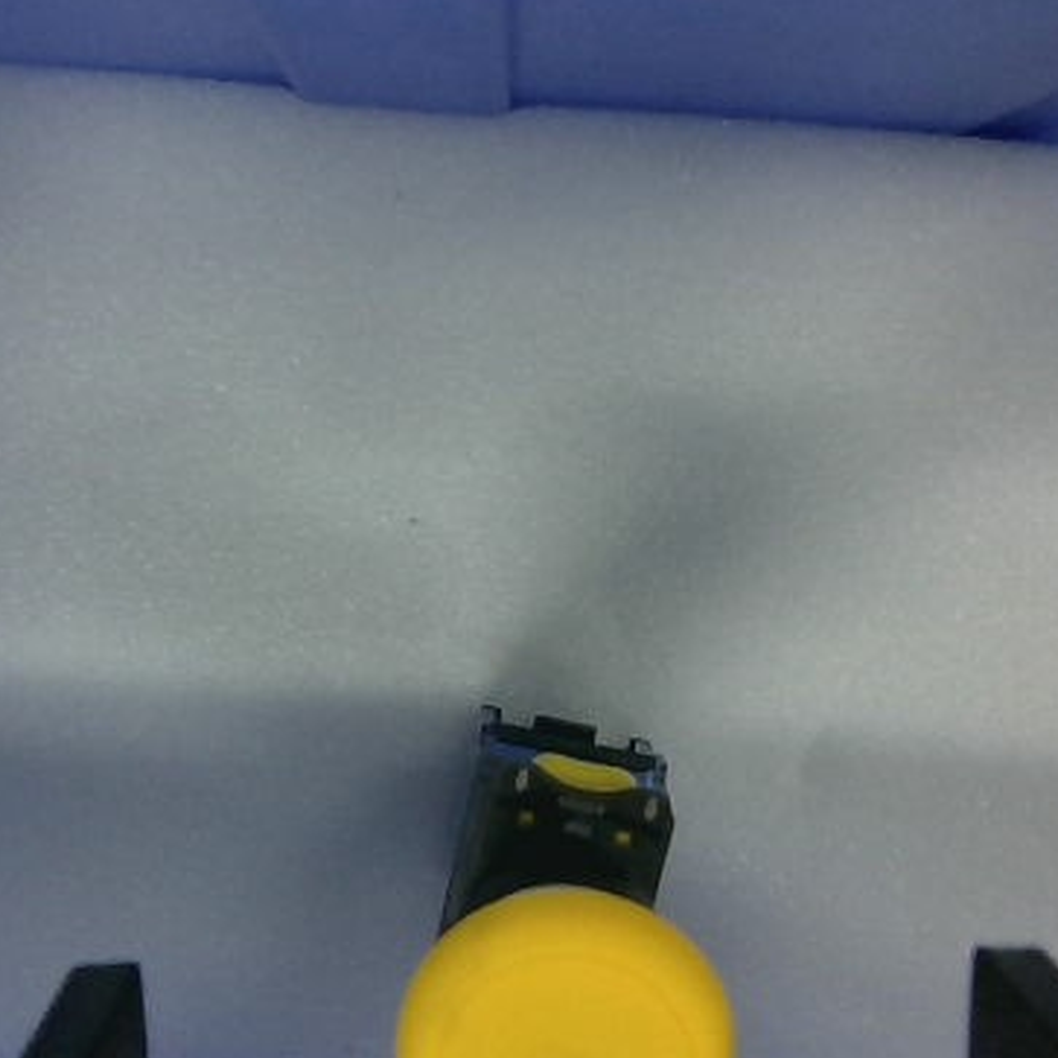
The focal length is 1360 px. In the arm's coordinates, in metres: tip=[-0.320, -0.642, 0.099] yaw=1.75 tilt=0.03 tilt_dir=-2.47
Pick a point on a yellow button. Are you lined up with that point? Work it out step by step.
Yellow button: pixel (569, 1024)
Going straight down, the gripper lands at: (548, 986)
Error right in the image ≈ 0.001 m
Error up in the image ≈ 0.001 m
Image right, in the arm's axes = (cos(yaw), sin(yaw)) = (cos(1.75), sin(1.75)) = (-0.178, 0.984)
Image up, in the arm's axes = (-sin(yaw), cos(yaw)) = (-0.984, -0.178)
Move = error right × image right + error up × image up = 0.001 × (-0.178, 0.984) + 0.001 × (-0.984, -0.178) = (-0.001, 0.001) m
New position = tip + move = (-0.320, -0.642) + (-0.001, 0.001) = (-0.321, -0.641) m
Distance to move = √((-0.001)² + 0.001²) = 0.001 m
Lined up (within 0.02 m)? 0.001 < 0.02, so yes
